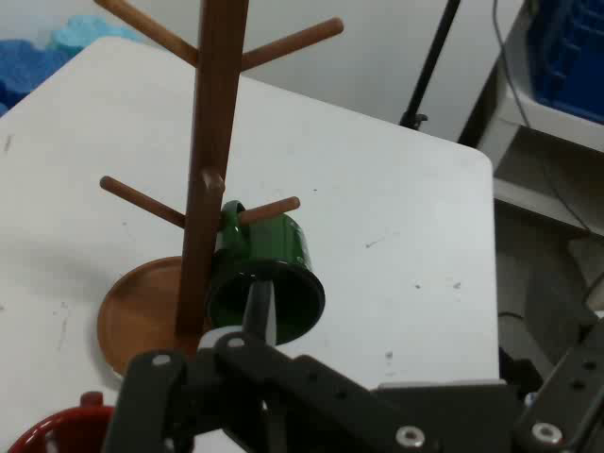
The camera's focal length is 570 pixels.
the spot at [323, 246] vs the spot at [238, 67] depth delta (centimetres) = 30
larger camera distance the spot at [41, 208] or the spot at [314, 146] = spot at [314, 146]
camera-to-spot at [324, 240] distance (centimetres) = 63
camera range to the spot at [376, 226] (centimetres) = 66
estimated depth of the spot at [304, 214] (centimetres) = 65
